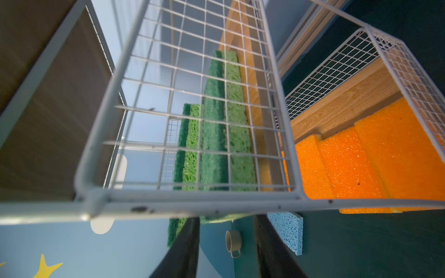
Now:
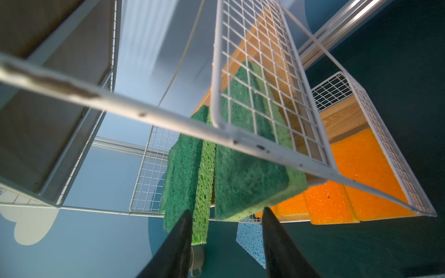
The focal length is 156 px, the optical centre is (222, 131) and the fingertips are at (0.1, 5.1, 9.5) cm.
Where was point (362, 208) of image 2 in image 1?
[403, 197]
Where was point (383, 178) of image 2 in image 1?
[430, 159]
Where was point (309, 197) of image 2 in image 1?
[335, 184]
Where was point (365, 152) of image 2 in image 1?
[404, 127]
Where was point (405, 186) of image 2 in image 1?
out of view
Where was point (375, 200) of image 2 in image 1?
[421, 186]
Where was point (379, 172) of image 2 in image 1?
[425, 152]
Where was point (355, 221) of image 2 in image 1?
[394, 211]
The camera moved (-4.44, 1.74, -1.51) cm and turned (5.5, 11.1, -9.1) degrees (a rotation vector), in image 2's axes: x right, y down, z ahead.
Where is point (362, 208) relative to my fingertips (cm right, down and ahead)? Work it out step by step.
Same point in image 1: (403, 197)
Lens distortion: small
With the camera's turn undone = (403, 197) rotated by (-5.5, -11.1, 9.1) degrees = (340, 225)
Disparity in x = 340 - 362 = -22 px
Pixels from centre = 340 - 222 = 118 px
Depth = (focal length · move right - pixels from centre · move ahead) / disparity = (156 · (-4.44) - 118 · (-1.51)) / (-22) = (-692.64 - (-178.18)) / (-22) = -514.46 / (-22) = 23.4 cm
Right of the camera ≈ 21.1 cm
Down from the camera ≈ 10.8 cm
Offset = (right, down, depth) - fingertips = (21.1, 10.8, 23.4) - (0.1, 5.1, 9.5) = (21.0, 5.7, 13.9) cm
Between the fingers? no
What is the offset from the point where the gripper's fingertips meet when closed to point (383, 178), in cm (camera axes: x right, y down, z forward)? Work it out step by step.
Same point in image 1: (430, 159)
Lens distortion: small
With the camera's turn undone = (430, 159) rotated by (-5.5, -11.1, 9.1) degrees = (360, 193)
Disparity in x = 360 - 383 = -23 px
Pixels from centre = 360 - 222 = 138 px
Depth = (focal length · move right - pixels from centre · move ahead) / disparity = (156 · (-4.44) - 138 · (-1.51)) / (-23) = (-692.64 - (-208.38)) / (-23) = -484.26 / (-23) = 21.1 cm
Right of the camera ≈ 21.8 cm
Down from the camera ≈ 5.9 cm
Offset = (right, down, depth) - fingertips = (21.8, 5.9, 21.1) - (0.1, 5.1, 9.5) = (21.7, 0.8, 11.6) cm
Between the fingers? no
